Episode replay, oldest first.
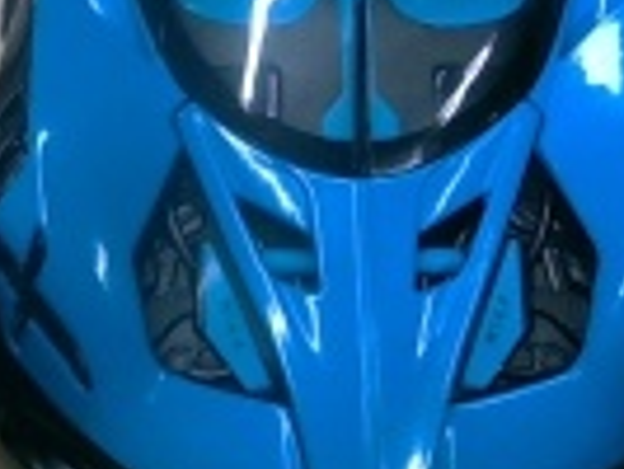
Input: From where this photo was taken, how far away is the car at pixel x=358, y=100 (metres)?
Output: About 0.081 metres
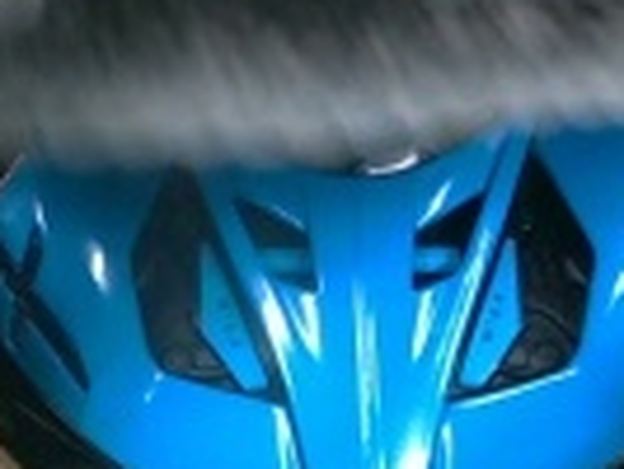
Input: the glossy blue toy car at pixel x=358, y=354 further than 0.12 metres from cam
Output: No
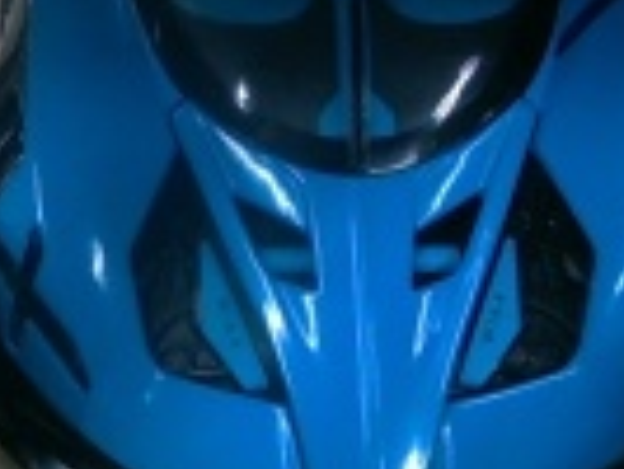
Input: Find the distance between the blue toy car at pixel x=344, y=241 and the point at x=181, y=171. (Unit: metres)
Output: About 0.014 metres
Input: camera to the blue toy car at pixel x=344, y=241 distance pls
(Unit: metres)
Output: About 0.080 metres
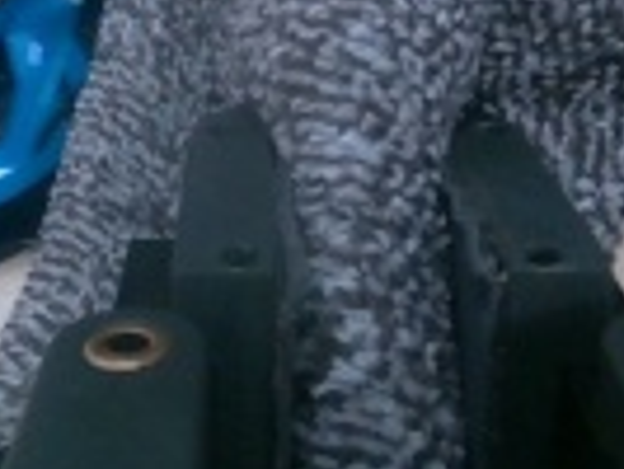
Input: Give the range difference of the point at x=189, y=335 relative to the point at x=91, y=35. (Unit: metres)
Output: About -0.098 metres
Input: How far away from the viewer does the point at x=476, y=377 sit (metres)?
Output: About 0.078 metres
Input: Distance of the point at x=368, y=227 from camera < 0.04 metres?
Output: No
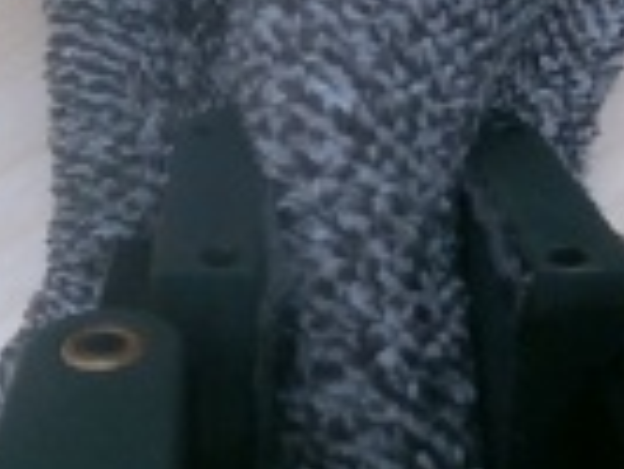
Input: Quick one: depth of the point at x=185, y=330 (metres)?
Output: About 0.072 metres
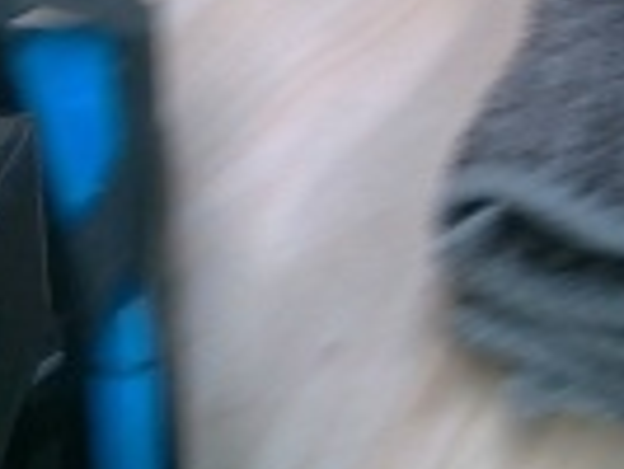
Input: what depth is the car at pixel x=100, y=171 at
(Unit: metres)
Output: About 0.148 metres
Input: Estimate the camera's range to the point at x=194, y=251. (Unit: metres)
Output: About 0.175 metres
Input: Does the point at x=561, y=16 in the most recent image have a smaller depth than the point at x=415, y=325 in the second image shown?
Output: No
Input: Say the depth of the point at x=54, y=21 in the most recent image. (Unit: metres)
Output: About 0.155 metres
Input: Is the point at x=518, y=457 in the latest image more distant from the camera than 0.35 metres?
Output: No
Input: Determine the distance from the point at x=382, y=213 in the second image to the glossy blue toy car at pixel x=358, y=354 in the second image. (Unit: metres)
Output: About 0.011 metres
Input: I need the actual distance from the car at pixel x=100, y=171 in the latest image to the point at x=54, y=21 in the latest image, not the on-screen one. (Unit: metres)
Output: About 0.027 metres
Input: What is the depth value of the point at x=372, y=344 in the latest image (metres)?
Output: About 0.170 metres
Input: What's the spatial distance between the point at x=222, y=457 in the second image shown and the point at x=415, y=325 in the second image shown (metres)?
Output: About 0.018 metres
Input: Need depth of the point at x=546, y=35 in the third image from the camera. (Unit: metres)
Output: About 0.085 metres
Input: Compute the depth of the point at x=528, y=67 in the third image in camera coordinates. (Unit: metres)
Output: About 0.084 metres
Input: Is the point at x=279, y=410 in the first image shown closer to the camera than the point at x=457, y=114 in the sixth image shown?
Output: Yes
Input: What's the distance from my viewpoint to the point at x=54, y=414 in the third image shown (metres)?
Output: About 0.079 metres
